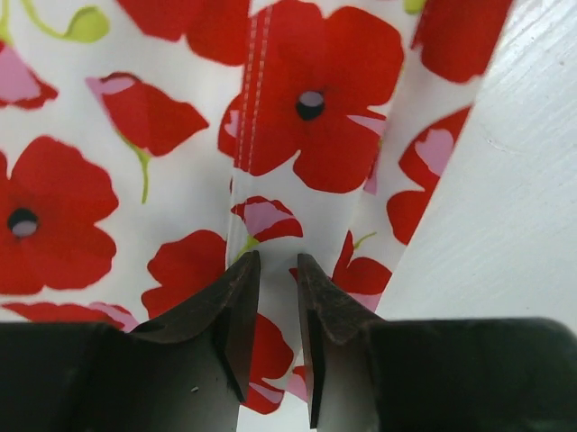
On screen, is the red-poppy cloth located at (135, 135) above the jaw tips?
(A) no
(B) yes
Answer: (B)
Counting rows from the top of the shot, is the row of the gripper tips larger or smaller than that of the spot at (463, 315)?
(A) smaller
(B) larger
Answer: (A)
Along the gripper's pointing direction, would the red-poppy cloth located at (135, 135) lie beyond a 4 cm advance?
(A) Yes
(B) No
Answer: (B)
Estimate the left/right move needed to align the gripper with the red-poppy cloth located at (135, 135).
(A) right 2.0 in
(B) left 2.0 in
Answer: (B)
